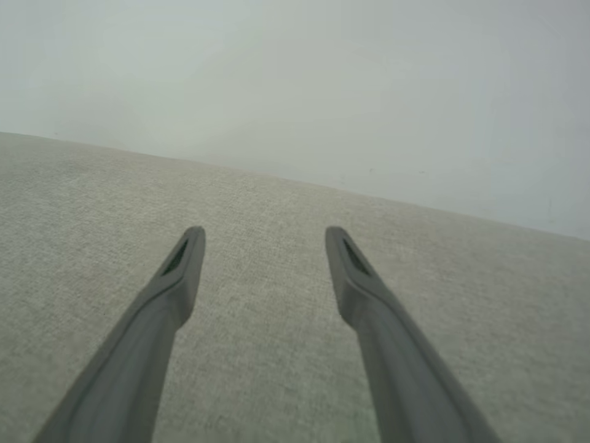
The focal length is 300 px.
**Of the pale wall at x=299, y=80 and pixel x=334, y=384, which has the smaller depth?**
Pixel x=334, y=384

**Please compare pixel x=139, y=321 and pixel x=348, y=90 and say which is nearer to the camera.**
Pixel x=139, y=321

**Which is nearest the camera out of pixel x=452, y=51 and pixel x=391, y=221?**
Pixel x=391, y=221

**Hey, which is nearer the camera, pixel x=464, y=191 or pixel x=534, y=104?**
Pixel x=534, y=104

